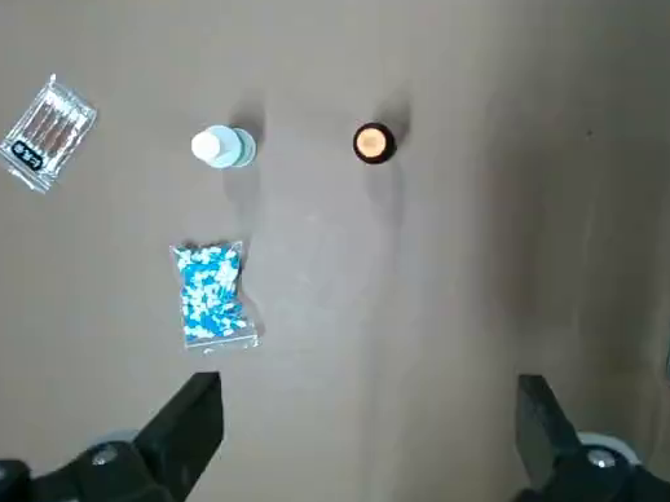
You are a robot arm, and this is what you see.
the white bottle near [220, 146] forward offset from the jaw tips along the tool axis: 0.37 metres.
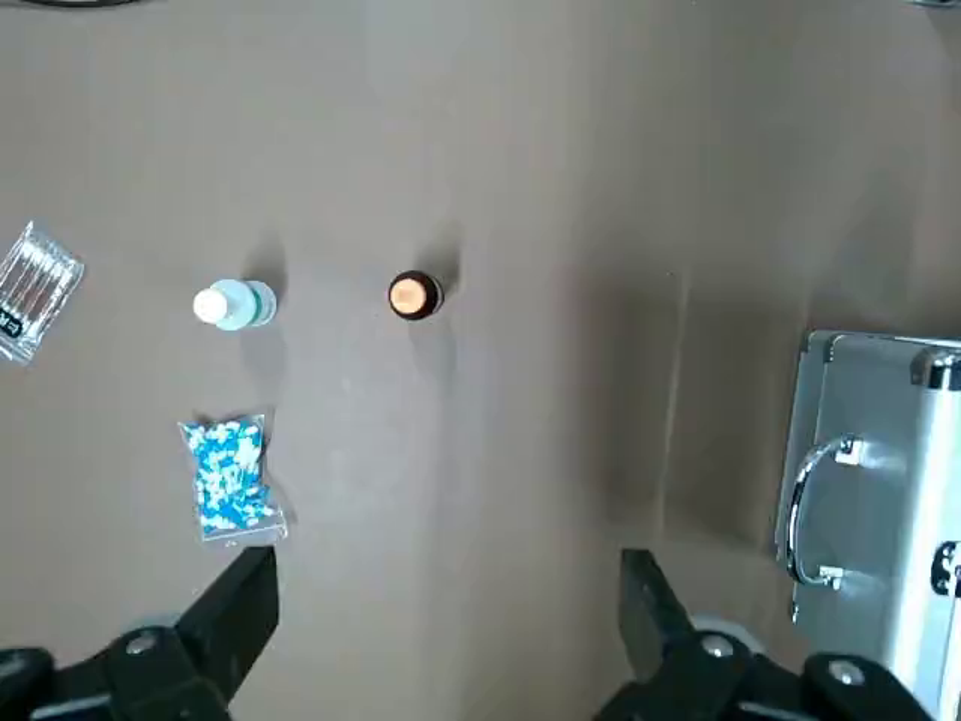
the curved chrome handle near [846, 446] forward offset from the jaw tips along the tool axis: 0.26 metres.
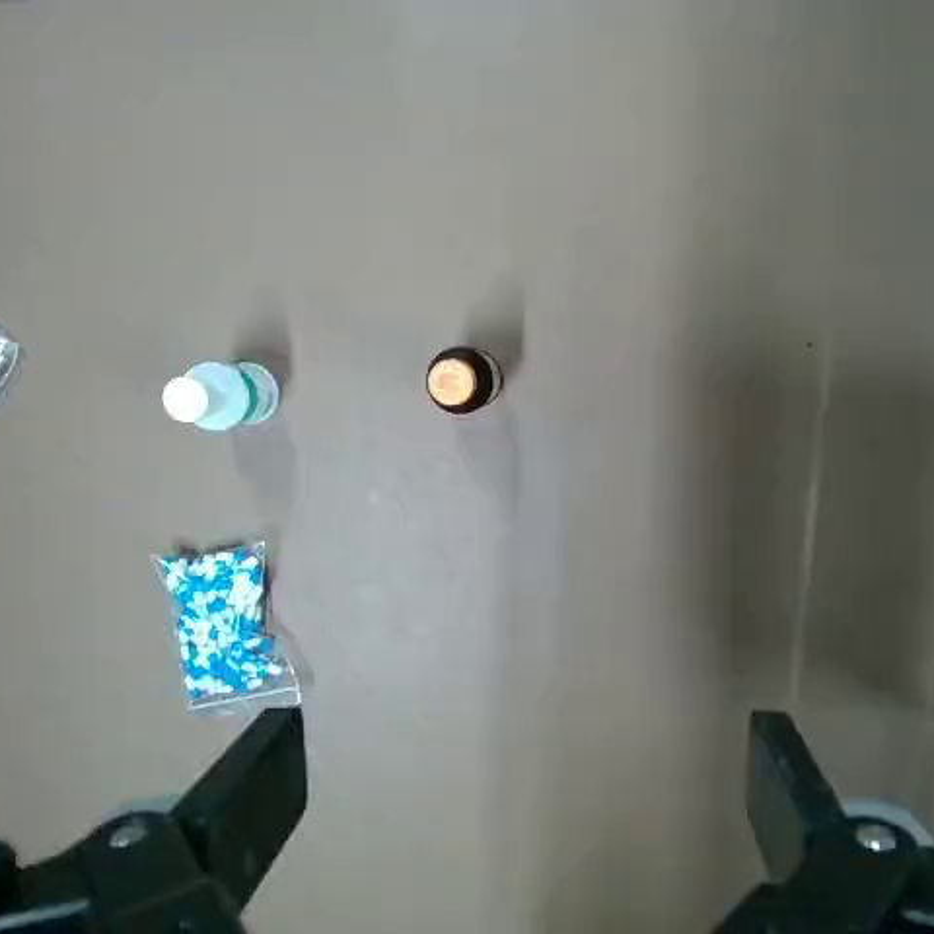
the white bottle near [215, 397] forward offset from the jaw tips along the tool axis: 0.34 metres.
